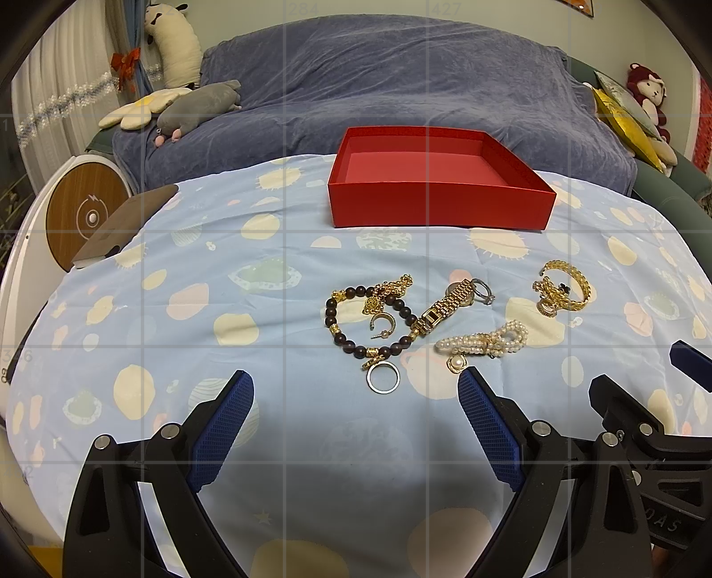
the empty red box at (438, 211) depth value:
25.2 centimeters.
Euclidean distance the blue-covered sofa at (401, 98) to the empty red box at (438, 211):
85.4 centimeters.
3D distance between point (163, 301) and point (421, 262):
24.3 centimeters.
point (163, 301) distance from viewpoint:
21.9 centimeters.
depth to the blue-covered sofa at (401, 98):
80.5 centimeters.
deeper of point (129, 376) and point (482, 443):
Point (129, 376).
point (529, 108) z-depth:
78.1 centimeters.
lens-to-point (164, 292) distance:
22.7 centimeters.
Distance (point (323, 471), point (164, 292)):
22.4 centimeters.
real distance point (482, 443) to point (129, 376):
24.8 centimeters.
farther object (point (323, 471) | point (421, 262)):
Point (421, 262).
